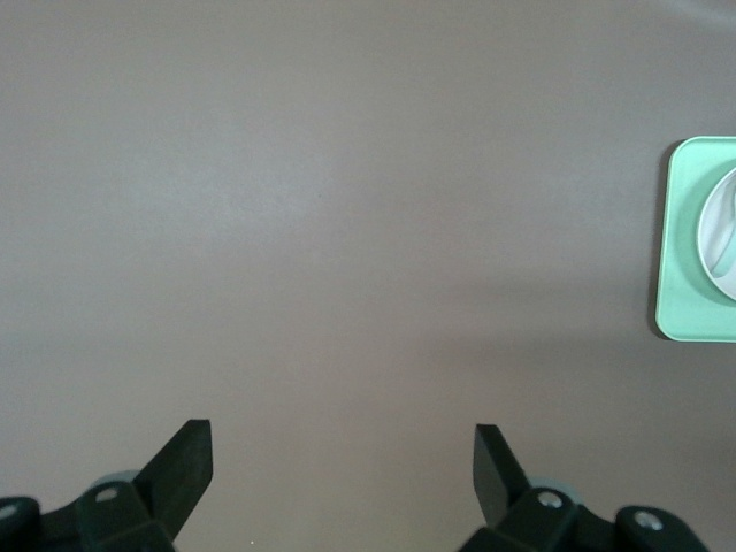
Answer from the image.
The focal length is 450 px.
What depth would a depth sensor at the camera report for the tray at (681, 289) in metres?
0.587 m
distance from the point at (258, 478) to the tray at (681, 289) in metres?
0.637 m
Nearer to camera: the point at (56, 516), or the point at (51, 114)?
The point at (56, 516)
